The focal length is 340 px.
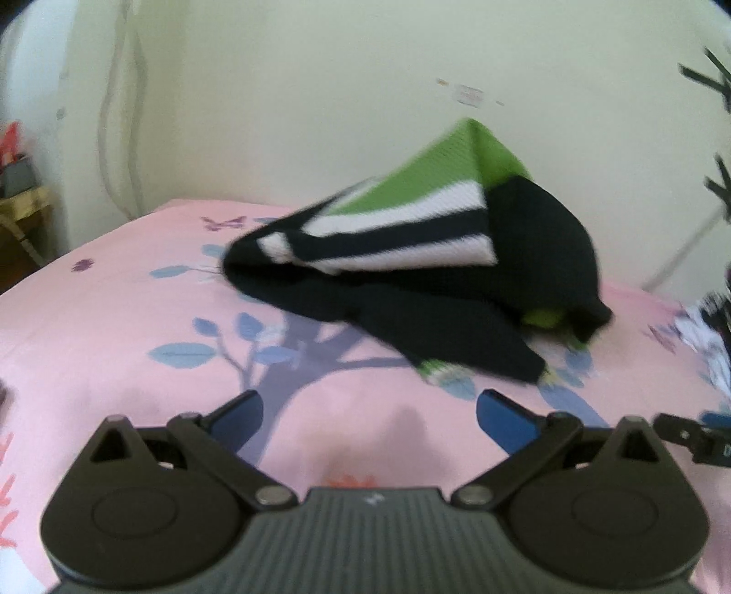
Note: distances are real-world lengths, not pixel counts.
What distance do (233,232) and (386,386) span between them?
0.276 m

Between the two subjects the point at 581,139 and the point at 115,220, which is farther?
the point at 115,220

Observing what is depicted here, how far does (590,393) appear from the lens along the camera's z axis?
0.221 m

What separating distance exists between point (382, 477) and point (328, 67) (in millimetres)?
434

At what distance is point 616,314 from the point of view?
1.201 feet

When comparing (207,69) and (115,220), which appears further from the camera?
(115,220)

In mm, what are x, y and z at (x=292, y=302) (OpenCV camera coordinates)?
(-60, -7, 243)

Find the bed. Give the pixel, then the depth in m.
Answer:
[114, 320], 0.194 m

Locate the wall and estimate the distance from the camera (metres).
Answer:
[320,92], 0.358 metres

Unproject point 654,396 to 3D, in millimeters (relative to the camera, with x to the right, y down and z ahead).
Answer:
(260, 78, 227)

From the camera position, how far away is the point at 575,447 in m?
0.080

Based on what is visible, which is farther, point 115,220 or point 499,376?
point 115,220

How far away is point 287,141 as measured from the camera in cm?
39.8

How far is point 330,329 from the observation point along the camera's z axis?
234 mm

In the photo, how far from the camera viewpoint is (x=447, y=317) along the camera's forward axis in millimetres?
216

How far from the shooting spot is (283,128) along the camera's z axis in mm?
388

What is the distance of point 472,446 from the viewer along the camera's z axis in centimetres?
16.6

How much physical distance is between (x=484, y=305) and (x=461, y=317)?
0.060 feet

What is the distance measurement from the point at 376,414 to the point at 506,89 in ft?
1.271
